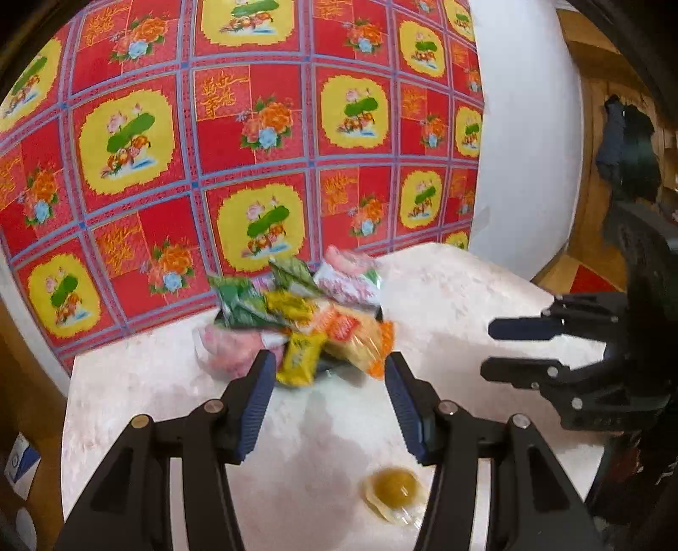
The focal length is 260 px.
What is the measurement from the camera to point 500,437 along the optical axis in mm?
61

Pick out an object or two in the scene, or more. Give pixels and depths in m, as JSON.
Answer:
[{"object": "red flowered cloth", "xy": [254, 127], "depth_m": 0.249}, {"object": "white table", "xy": [445, 297], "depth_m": 0.306}, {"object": "yellow jelly cup", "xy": [392, 488], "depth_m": 0.117}]

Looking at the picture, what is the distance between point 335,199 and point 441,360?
25.2cm

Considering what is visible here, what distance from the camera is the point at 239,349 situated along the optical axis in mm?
171

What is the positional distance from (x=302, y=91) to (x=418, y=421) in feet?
1.123

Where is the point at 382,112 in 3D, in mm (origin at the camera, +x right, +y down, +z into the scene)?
(80, -262, 315)

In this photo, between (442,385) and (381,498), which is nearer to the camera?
(381,498)

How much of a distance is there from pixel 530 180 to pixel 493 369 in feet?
3.157

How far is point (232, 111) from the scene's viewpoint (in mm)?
225

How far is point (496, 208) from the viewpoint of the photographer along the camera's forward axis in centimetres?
60.9

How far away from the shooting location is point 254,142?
0.848 feet

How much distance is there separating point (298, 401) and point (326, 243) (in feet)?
0.795

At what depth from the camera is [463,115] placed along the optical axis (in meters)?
0.383

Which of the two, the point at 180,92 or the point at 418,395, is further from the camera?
the point at 180,92

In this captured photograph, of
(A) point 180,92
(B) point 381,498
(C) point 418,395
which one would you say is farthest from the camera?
(A) point 180,92

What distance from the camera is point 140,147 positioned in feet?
0.627

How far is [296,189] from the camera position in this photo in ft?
1.036

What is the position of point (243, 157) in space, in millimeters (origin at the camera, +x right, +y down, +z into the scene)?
(-97, -153, 262)
